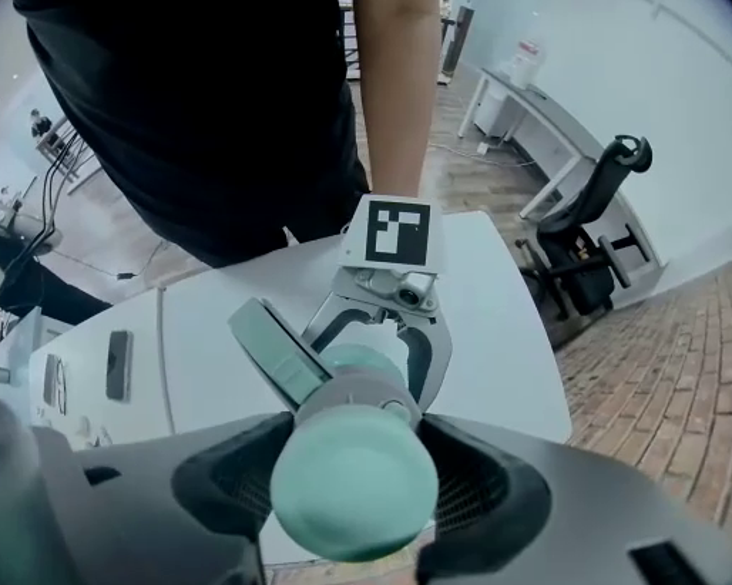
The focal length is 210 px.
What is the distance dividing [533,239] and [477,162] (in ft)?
3.09

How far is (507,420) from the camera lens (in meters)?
0.33

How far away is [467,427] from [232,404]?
1.250ft

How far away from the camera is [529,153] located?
1.99 meters

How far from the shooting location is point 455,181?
5.604 ft

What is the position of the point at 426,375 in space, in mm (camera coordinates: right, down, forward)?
(57, 76, 188)

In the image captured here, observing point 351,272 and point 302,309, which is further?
point 302,309

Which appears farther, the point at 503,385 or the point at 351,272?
the point at 503,385

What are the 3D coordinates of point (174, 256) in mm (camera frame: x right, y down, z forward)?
(-1384, -291, 1244)

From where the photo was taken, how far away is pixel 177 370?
1.026ft

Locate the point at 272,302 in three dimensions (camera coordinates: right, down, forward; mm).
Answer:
(-173, 17, 378)

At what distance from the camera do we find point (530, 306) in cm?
42.7

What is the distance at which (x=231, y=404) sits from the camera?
11.97 inches

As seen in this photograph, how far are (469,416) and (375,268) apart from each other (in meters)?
0.33

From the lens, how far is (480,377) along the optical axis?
14.19 inches

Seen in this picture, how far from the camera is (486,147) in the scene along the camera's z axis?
192.3 centimetres

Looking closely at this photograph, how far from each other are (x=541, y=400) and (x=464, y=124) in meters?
2.71

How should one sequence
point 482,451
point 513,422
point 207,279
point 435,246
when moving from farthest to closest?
point 207,279 > point 513,422 > point 435,246 > point 482,451

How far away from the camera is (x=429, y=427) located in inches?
3.64

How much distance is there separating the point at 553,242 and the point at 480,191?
0.96 meters

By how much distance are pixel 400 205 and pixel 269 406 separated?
351 mm

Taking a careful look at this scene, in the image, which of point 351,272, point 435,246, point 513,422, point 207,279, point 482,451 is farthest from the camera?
point 207,279
